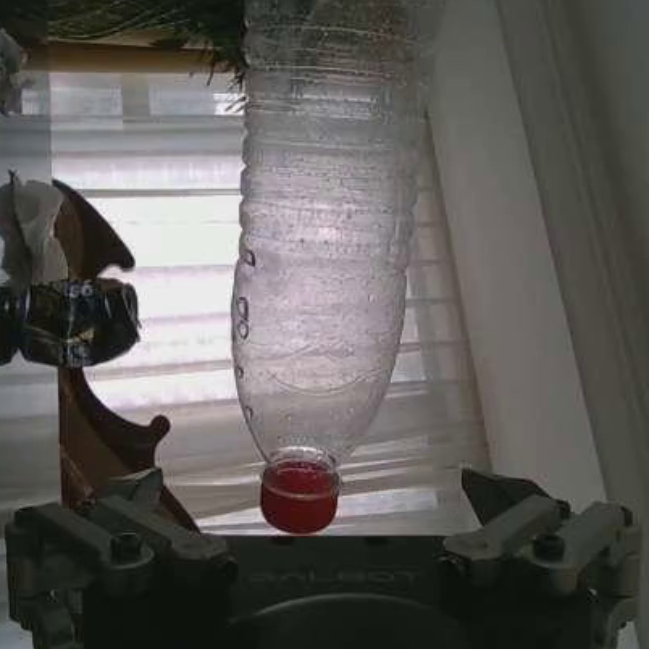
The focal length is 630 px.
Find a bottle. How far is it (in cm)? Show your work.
Position in the image: (66, 323)
Opposite edges: (31, 286), (34, 360)
Apparent size = √((34 − 31)² + (360 − 286)²) = 74 px
Actual size ≈ 6.3 cm
Depth = focal length × actual size / apparent size = 630 × 6.3 / 74 = 53.6 cm
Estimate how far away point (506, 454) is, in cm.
254.1
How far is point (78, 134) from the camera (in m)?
2.78
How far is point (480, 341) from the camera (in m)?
2.69
